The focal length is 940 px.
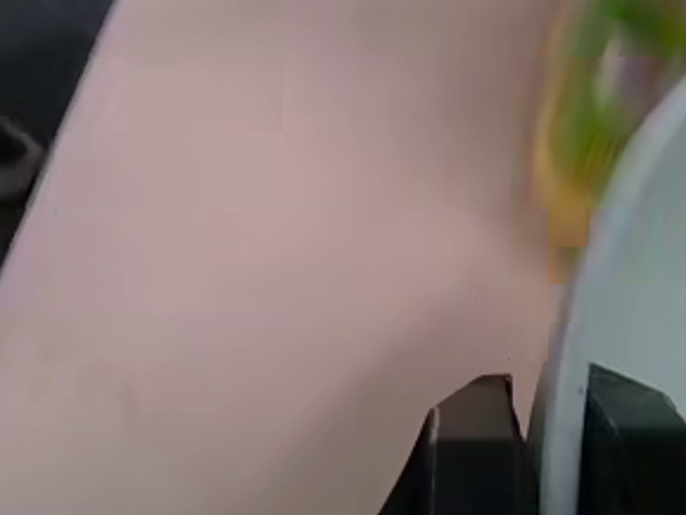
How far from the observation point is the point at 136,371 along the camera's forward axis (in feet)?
0.642

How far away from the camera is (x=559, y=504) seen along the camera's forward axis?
0.233 ft

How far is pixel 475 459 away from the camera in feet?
0.232

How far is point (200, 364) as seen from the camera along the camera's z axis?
7.70 inches

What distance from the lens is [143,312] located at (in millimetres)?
202

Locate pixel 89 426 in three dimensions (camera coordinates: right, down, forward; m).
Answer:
(-0.049, 0.033, 0.191)

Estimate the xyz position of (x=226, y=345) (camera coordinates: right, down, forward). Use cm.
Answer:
(-2.3, 1.8, 19.7)

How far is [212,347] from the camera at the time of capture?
0.197m

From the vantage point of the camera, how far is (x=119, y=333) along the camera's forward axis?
0.199m

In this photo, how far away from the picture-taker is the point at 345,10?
0.239 meters

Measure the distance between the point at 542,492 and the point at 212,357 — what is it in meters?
0.132

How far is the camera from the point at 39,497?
18.5 cm

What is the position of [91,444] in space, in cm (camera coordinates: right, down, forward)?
(-4.8, 3.7, 18.9)
